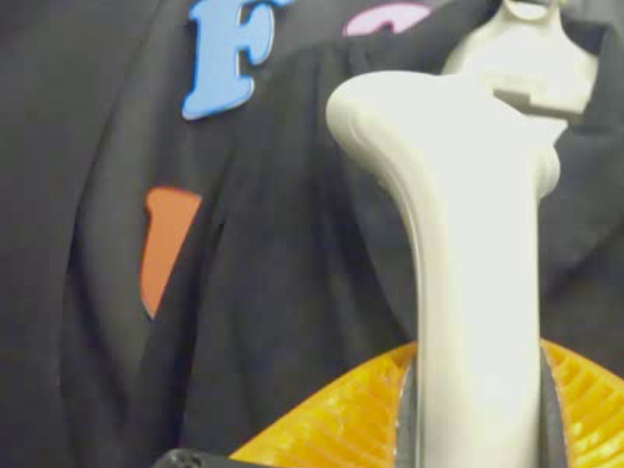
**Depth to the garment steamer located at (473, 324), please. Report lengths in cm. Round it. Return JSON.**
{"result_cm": 12}

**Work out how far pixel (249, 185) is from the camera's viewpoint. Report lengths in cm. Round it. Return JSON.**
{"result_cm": 35}

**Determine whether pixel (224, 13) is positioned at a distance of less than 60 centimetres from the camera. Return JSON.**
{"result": false}

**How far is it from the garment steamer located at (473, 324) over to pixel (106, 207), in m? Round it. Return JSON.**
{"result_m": 0.97}

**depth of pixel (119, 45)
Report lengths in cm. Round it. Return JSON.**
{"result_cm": 92}

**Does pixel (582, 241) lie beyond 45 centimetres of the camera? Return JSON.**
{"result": false}

